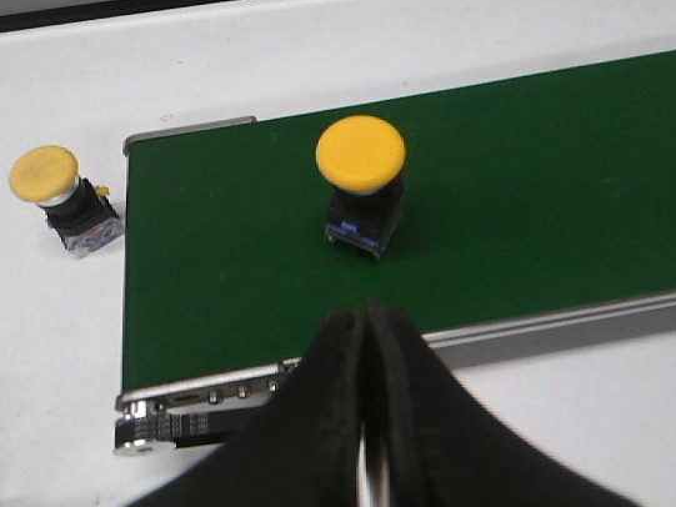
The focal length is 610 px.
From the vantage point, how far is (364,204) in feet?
0.935

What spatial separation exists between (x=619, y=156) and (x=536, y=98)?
58 mm

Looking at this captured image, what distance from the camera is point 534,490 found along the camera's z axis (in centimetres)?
5.9

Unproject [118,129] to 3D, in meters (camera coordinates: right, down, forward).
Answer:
(-0.162, -0.092, 0.458)

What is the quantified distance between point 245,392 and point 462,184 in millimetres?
157

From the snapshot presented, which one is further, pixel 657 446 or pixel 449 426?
pixel 657 446

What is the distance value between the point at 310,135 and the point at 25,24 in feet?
1.041

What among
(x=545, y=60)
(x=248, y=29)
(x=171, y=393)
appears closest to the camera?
(x=171, y=393)

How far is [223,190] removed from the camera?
0.347m

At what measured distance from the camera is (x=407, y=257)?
319 millimetres

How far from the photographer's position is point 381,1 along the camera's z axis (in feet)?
1.636

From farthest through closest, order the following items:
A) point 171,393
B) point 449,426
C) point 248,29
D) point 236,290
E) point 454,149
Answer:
point 248,29, point 454,149, point 236,290, point 171,393, point 449,426

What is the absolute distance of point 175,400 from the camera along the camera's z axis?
0.303 metres

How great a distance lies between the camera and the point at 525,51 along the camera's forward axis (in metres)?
0.463

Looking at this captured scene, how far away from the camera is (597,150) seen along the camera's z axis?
0.338 m

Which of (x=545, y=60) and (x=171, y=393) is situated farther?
(x=545, y=60)

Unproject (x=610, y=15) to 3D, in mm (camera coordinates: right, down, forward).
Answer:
(214, -187, 470)

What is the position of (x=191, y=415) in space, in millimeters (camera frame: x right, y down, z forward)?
(-68, 75, 299)

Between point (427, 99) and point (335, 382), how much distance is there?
303 millimetres

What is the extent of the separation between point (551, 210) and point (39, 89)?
0.393m

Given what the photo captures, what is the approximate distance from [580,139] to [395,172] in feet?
0.472

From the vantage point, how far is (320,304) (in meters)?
0.312

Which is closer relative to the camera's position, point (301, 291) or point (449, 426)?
point (449, 426)
